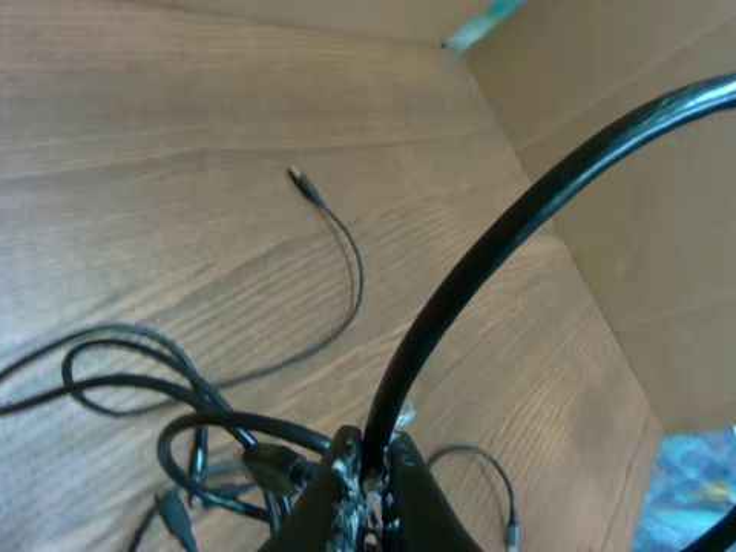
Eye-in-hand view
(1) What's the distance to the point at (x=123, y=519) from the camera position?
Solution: That's 29.7 cm.
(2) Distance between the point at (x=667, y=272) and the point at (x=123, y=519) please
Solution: Roughly 84.7 cm in a straight line.
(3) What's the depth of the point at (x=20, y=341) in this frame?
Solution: It's 29.8 cm away.
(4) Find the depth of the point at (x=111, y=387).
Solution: 32.0 cm from the camera.
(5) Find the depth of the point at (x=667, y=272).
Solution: About 81.9 cm from the camera.
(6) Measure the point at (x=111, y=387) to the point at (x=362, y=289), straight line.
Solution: About 25.3 cm apart.
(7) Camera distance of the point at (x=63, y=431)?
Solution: Looks like 29.5 cm.
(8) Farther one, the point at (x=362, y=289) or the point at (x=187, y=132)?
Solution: Looks like the point at (x=362, y=289).
